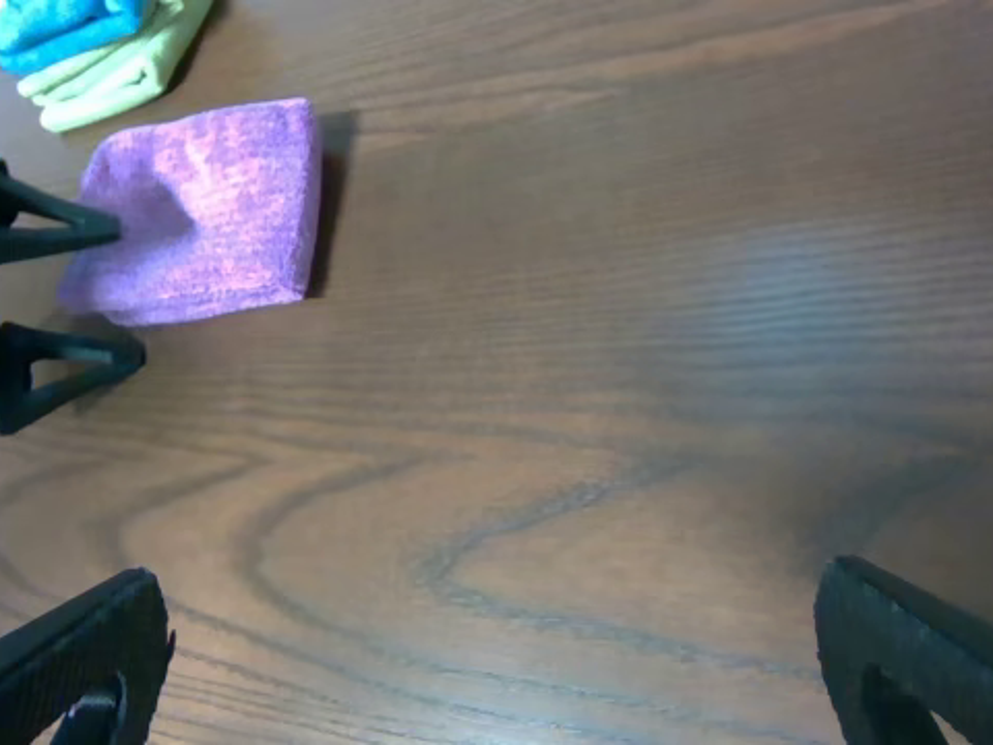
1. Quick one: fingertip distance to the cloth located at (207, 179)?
33.1 centimeters.
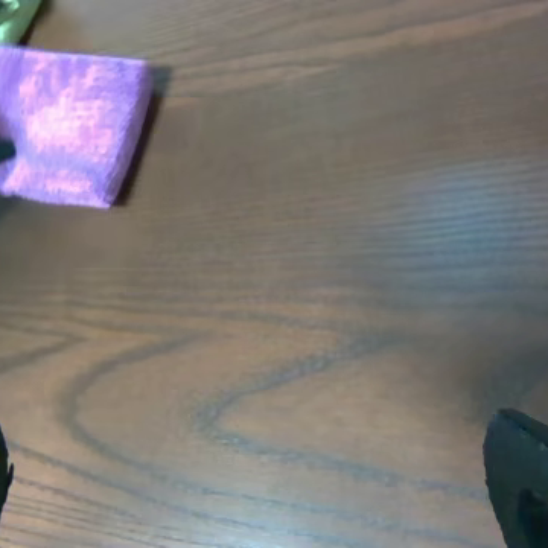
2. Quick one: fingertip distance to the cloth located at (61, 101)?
33.5 centimeters.
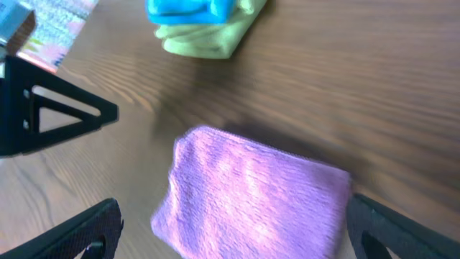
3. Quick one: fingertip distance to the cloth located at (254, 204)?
9.4 centimeters.
